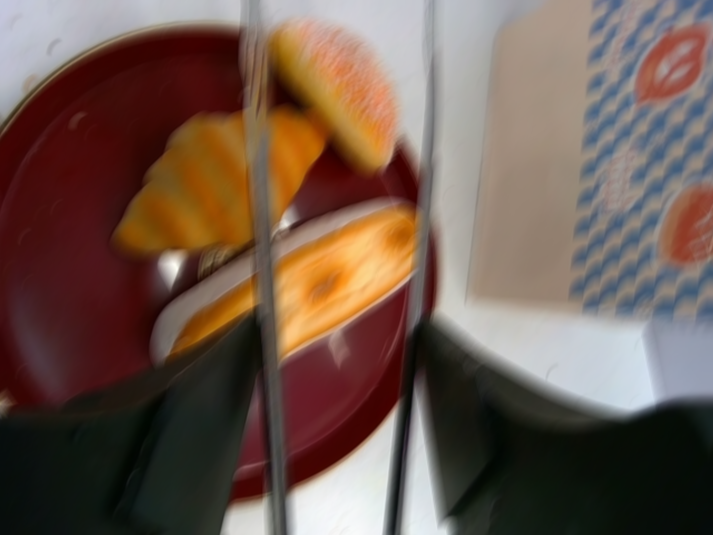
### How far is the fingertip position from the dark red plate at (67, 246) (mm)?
183

